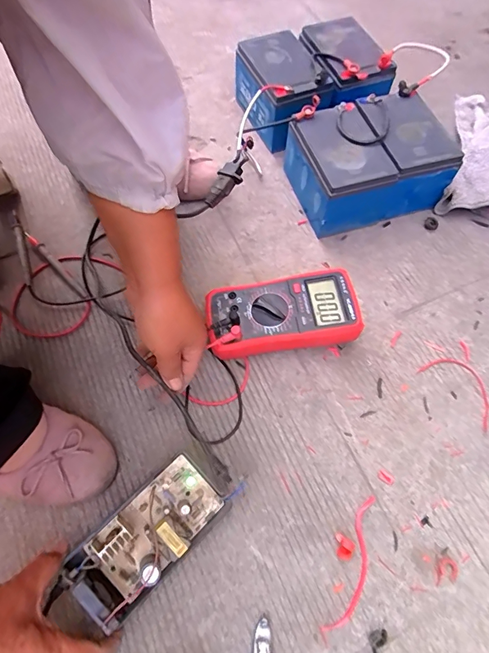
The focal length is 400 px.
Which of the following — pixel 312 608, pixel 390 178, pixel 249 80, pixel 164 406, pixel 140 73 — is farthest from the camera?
pixel 249 80

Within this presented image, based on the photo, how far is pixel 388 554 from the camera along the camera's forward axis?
0.419 m

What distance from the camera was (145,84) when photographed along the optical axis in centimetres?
27.4

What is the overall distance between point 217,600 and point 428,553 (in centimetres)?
22.3

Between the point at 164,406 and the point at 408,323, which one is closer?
the point at 164,406

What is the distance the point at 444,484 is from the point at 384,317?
21.4 cm

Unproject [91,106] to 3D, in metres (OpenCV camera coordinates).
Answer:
(-0.105, -0.151, 0.276)

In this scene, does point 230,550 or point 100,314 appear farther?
point 100,314

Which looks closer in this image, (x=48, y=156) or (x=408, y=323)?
(x=408, y=323)

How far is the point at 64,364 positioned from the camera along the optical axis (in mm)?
504

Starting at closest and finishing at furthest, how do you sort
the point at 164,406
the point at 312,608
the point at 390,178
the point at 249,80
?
1. the point at 312,608
2. the point at 164,406
3. the point at 390,178
4. the point at 249,80

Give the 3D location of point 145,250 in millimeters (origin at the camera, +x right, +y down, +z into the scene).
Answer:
(-83, -64, 336)

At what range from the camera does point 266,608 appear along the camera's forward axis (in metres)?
0.396

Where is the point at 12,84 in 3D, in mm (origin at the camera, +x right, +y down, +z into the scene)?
(-440, -458, 760)

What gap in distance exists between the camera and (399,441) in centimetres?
47.0

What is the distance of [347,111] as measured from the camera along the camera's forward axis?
577 mm

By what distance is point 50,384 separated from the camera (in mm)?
491

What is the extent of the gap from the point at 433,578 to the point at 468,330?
0.988 ft

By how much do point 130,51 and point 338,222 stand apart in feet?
1.257

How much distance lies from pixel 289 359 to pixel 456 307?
247 mm

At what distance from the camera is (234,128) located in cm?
70.1

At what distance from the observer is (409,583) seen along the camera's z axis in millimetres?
407

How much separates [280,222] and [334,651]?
1.706ft
